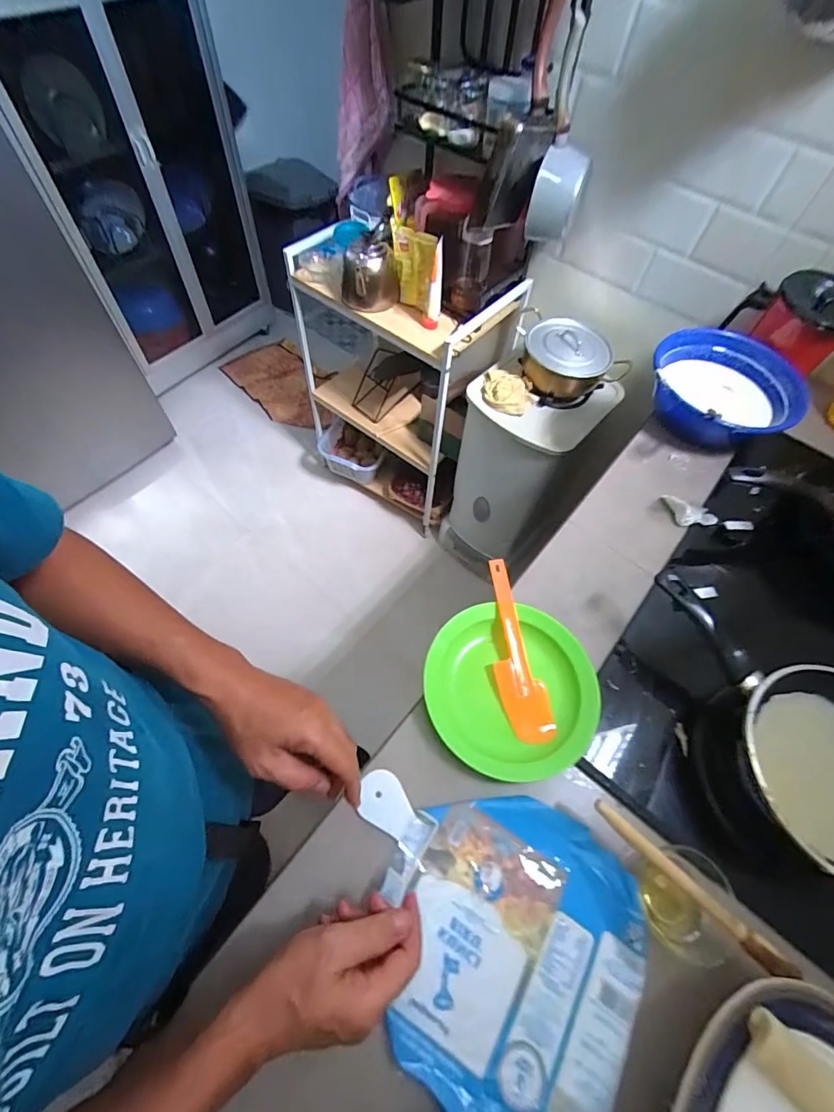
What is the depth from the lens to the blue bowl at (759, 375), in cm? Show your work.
Opposite edges: (653, 389), (809, 389)
True span across the line of sight ≈ 26.9 cm
Span in pixels = 809 − 653 = 156 px
Focal length ≈ 450 px
Depth = focal length × true span ÷ span in pixels = 450 × 26.9 ÷ 156 = 77.6 cm
